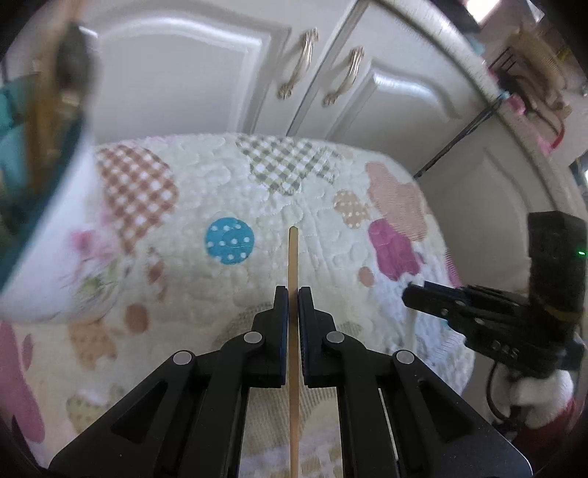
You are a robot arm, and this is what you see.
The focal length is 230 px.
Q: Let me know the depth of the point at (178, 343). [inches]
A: About 5.2 in.
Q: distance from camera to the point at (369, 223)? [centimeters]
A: About 24.8 cm.
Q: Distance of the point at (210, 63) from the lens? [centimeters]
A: About 19.0 cm.
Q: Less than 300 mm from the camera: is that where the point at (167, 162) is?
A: Yes.
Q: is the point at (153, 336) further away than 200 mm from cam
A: No.
